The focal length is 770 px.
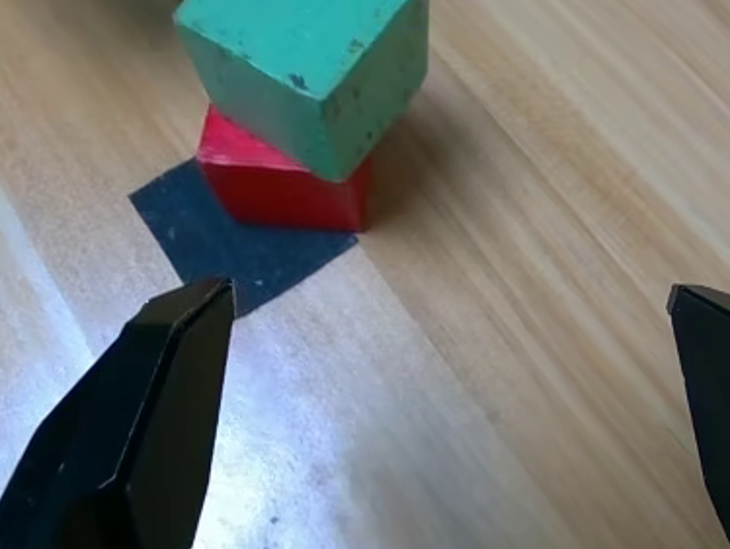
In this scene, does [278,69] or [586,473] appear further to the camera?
[586,473]

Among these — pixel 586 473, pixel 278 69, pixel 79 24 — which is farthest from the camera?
pixel 79 24

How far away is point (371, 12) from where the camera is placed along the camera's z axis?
0.527 ft

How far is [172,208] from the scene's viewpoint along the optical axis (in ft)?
0.76

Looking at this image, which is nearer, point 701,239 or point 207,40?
point 207,40

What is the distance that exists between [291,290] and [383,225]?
0.03 m

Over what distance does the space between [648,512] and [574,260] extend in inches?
2.74

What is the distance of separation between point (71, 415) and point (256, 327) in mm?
131

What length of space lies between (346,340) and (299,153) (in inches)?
2.24

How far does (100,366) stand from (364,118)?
3.89 inches

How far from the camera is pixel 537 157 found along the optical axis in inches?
8.98

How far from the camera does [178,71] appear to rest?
0.25 metres

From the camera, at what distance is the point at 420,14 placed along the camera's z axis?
0.17 m

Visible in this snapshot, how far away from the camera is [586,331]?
21.0 cm

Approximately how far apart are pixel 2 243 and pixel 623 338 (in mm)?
183

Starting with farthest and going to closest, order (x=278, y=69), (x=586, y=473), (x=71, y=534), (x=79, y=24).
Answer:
1. (x=79, y=24)
2. (x=586, y=473)
3. (x=278, y=69)
4. (x=71, y=534)

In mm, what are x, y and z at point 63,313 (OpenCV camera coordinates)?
(-87, 11, 224)

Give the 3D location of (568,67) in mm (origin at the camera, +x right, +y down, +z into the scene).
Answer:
(63, -64, 237)

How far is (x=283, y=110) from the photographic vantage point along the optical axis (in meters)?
0.17

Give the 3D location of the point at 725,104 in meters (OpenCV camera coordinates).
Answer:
(0.108, -0.051, 0.228)

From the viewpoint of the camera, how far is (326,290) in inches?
8.68

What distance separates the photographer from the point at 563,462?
0.652 feet

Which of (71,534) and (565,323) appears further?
(565,323)
